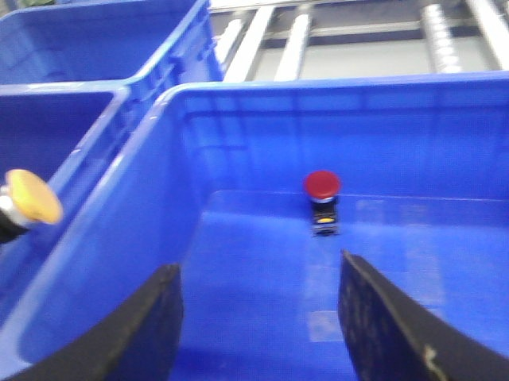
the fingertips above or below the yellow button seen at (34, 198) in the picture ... below
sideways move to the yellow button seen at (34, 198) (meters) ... left: 0.14
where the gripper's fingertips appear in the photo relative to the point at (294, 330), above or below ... above
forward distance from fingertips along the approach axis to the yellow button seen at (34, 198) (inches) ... 5
